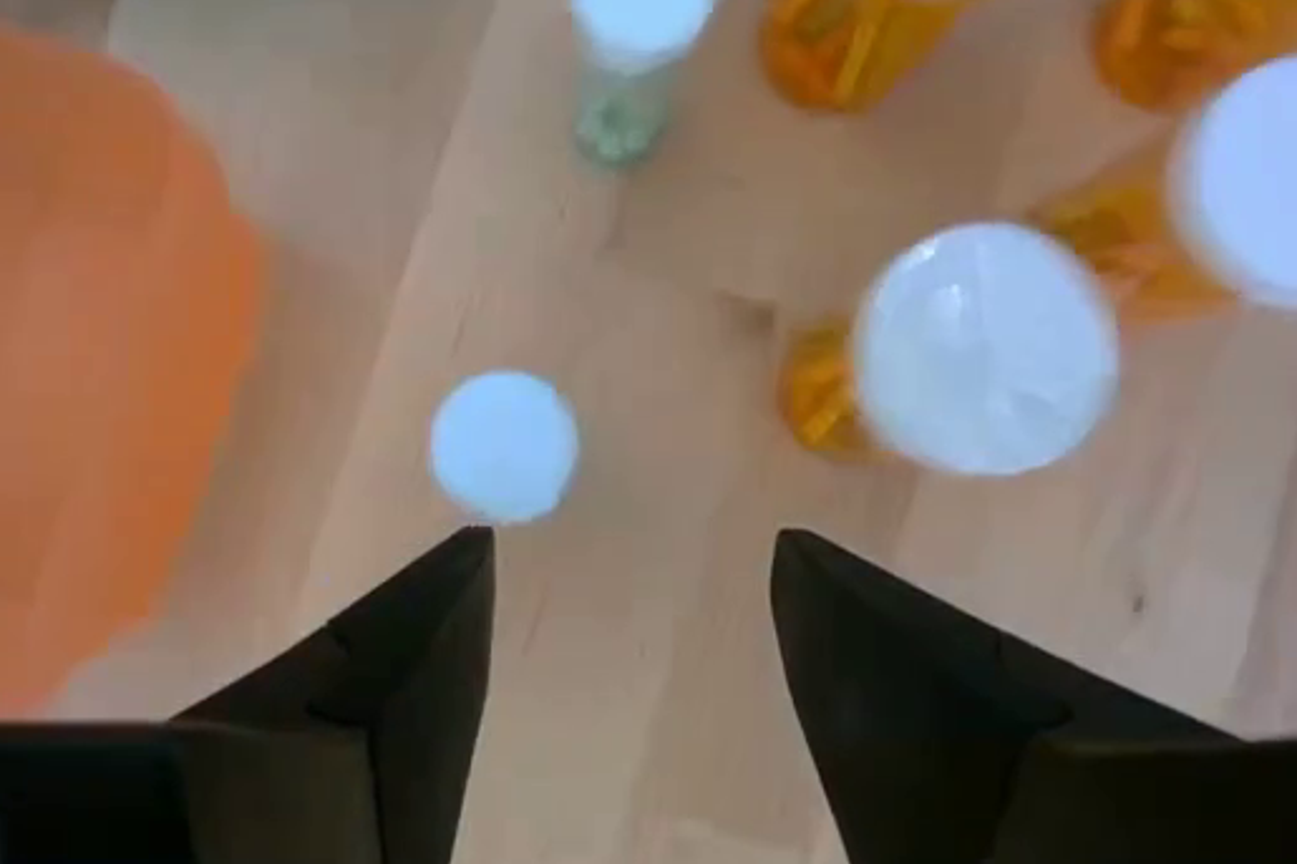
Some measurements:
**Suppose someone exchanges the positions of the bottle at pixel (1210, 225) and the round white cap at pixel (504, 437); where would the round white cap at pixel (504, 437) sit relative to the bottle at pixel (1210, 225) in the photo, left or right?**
Right

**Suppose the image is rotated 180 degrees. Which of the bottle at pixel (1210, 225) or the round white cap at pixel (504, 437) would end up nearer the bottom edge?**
The bottle

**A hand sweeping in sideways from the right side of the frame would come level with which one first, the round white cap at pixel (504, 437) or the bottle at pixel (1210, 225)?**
The bottle

